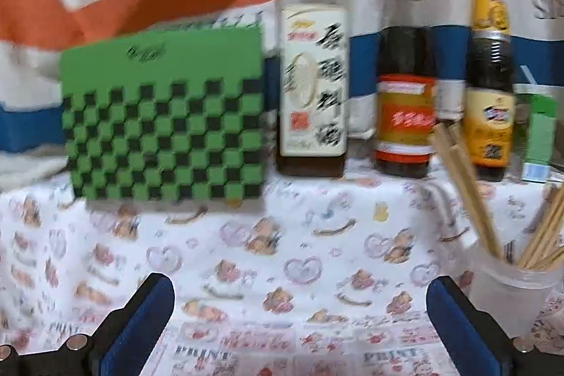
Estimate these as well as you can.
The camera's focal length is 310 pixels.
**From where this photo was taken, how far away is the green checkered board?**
21.3 centimetres.

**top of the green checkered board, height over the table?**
26.6 centimetres.

